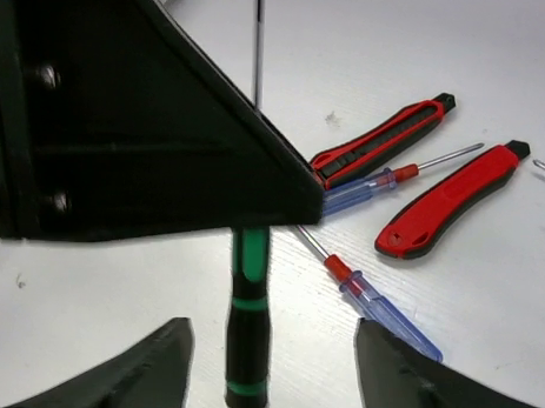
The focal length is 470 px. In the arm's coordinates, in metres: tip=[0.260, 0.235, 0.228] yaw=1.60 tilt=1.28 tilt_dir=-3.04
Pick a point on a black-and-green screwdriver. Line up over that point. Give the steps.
Black-and-green screwdriver: at (247, 333)
Spot straight below the gripper: (273, 330)
Error right in the picture ≈ -0.008 m
Error up in the picture ≈ -0.001 m
Picture right, in the arm's axes = (cos(yaw), sin(yaw)) = (cos(1.60), sin(1.60)) = (-0.029, 1.000)
Picture up, in the arm's axes = (-sin(yaw), cos(yaw)) = (-1.000, -0.029)
Move = error right × picture right + error up × picture up = -0.008 × (-0.029, 1.000) + (-0.001) × (-1.000, -0.029) = (0.001, -0.008) m
New position = tip + move = (0.260, 0.235) + (0.001, -0.008) = (0.261, 0.227) m
Distance to move = √(0.001² + (-0.008)²) = 0.008 m
Lined up to begin with (within 0.02 m)? 0.008 < 0.02, so yes
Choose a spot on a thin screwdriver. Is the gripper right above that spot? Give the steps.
Thin screwdriver: at (373, 306)
Spot straight below the gripper: (273, 330)
Error right in the picture ≈ 0.030 m
Error up in the picture ≈ 0.076 m
Picture right, in the arm's axes = (cos(yaw), sin(yaw)) = (cos(1.60), sin(1.60)) = (-0.029, 1.000)
Picture up, in the arm's axes = (-sin(yaw), cos(yaw)) = (-1.000, -0.029)
Move = error right × picture right + error up × picture up = 0.030 × (-0.029, 1.000) + 0.076 × (-1.000, -0.029) = (-0.077, 0.028) m
New position = tip + move = (0.260, 0.235) + (-0.077, 0.028) = (0.183, 0.263) m
Distance to move = √((-0.077)² + 0.028²) = 0.082 m
Lined up (within 0.02 m)? 0.082 ≥ 0.02, so no
